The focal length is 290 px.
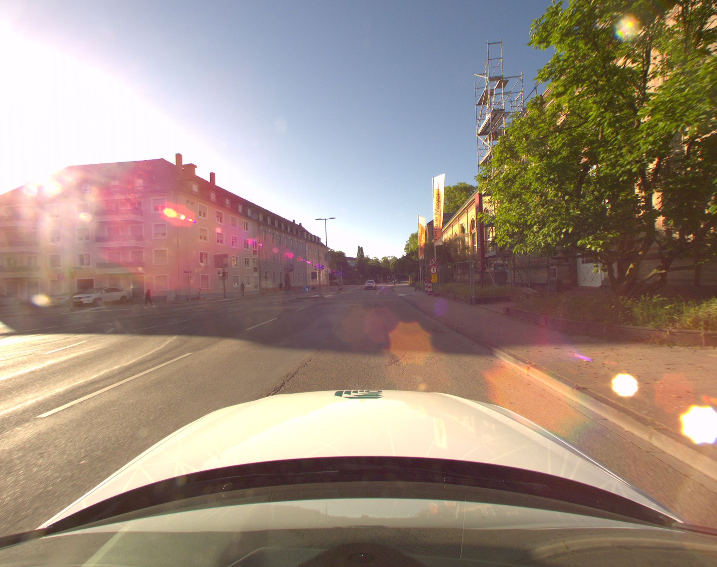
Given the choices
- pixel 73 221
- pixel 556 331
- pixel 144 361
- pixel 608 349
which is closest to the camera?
pixel 608 349

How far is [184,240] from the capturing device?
30.1 metres

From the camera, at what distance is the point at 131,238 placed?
2891 cm

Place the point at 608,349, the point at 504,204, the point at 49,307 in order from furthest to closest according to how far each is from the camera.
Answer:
the point at 49,307
the point at 504,204
the point at 608,349

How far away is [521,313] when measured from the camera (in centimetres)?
930

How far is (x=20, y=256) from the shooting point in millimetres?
31214

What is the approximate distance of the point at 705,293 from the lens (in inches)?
305

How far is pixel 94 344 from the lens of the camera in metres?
7.83

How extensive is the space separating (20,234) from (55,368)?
40.8m

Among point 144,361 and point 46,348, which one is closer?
point 144,361

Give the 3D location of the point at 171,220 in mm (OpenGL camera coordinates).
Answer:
(-19384, 6428, -29758)

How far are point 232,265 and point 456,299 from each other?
31419 mm

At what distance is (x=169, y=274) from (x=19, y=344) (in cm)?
2387

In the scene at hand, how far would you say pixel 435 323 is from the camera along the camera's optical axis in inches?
403

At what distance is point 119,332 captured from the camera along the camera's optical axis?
32.7 ft

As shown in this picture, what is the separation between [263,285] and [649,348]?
1846 inches

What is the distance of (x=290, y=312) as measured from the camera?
14.6 metres

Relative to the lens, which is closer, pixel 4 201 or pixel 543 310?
pixel 543 310

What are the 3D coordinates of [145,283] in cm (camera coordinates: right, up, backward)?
(-2231, -5, -3012)

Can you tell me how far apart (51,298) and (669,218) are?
39180 millimetres

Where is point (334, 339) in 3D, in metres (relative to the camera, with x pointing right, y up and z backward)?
(-0.63, -1.43, -7.52)

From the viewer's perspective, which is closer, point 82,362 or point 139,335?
point 82,362

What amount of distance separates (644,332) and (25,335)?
58.8 ft
